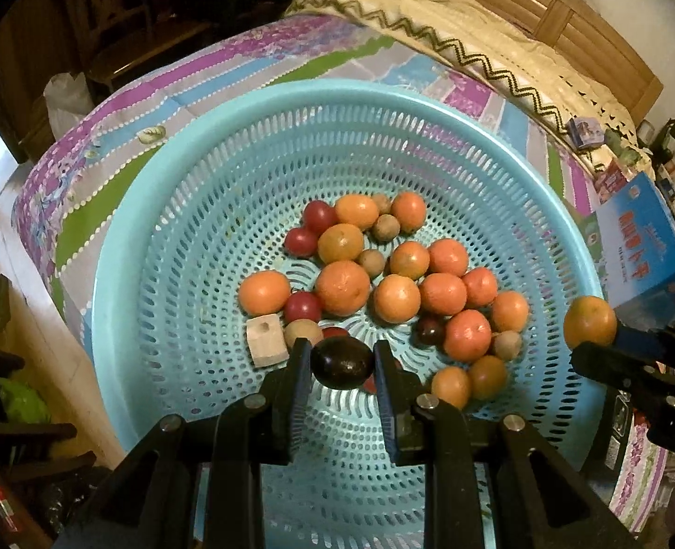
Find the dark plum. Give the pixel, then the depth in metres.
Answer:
(342,364), 0.108 metres

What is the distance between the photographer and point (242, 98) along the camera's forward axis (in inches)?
6.79

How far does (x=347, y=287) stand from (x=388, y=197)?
0.12 meters

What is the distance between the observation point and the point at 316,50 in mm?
422

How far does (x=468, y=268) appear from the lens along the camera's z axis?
0.27m

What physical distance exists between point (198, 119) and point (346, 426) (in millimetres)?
246

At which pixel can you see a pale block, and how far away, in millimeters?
(266, 340), 182 millimeters

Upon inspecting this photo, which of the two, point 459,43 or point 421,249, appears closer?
point 421,249

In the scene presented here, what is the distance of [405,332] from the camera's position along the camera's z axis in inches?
9.42

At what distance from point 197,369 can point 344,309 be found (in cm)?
11.4

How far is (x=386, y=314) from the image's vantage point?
220mm

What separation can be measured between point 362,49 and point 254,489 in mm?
651

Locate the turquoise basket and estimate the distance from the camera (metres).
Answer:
(170, 225), 0.150 metres

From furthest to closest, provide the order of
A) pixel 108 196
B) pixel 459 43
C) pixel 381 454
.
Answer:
1. pixel 459 43
2. pixel 108 196
3. pixel 381 454

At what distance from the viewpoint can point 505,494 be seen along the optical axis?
0.04 meters

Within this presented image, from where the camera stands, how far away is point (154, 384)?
0.11 metres

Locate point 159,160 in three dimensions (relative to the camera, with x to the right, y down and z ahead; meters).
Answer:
(-0.106, -0.067, 0.136)

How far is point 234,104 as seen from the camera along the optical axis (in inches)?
6.63

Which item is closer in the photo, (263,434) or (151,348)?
(263,434)

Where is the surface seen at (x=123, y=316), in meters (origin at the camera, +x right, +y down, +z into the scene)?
(-0.100, 0.019, 0.106)
